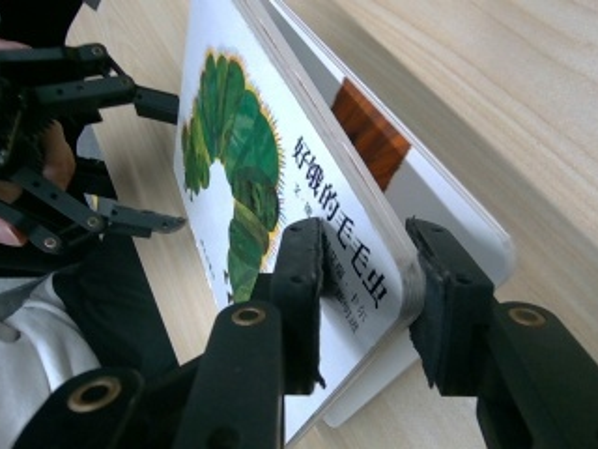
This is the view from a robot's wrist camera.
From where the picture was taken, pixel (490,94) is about 16 centimetres away.
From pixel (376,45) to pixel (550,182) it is 11 centimetres.
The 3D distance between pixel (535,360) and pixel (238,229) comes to 15 centimetres.
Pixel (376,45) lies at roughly 20 centimetres from the camera.
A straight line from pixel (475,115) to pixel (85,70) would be 21 centimetres long.
